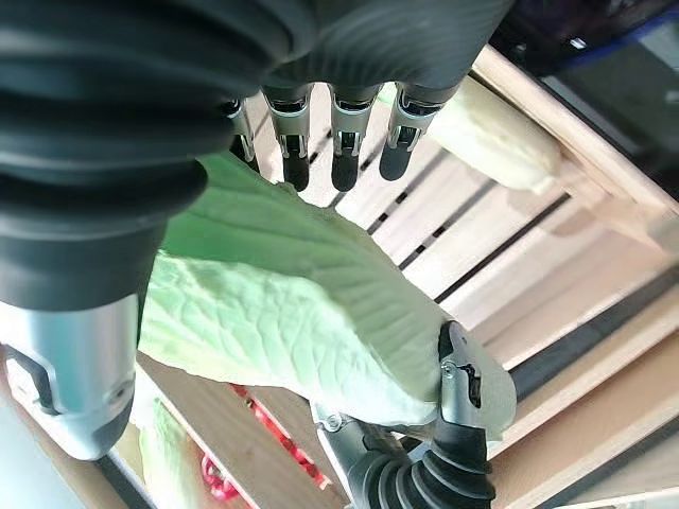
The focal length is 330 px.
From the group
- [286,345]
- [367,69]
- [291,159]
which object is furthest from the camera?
[291,159]

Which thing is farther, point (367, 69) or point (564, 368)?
point (564, 368)

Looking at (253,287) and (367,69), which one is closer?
(367,69)

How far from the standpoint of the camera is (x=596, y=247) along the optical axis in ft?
1.399

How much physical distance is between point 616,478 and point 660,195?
271 millimetres

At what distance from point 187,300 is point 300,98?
3.24 inches

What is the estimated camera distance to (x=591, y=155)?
32.7cm

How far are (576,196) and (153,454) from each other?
0.660 m

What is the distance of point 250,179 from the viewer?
0.126 m

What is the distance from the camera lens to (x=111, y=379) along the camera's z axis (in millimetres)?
62

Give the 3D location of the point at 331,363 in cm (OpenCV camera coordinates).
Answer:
(0.3, 3.7, 13.7)

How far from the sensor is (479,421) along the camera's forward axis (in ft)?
0.497

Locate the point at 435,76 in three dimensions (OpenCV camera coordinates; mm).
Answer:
(31, -54, 94)

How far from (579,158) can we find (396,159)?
308 mm

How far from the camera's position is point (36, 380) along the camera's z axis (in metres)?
0.055

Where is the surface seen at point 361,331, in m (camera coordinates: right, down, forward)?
(0.015, 0.023, 0.134)

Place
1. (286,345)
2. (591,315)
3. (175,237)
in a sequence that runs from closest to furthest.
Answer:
(175,237), (286,345), (591,315)

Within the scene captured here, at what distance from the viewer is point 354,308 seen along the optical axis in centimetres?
13.3

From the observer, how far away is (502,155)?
0.385 m

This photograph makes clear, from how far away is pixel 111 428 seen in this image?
0.220 feet

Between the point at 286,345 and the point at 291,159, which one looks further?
the point at 291,159

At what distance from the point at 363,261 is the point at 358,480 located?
0.118 metres

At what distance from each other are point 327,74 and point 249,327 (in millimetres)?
84
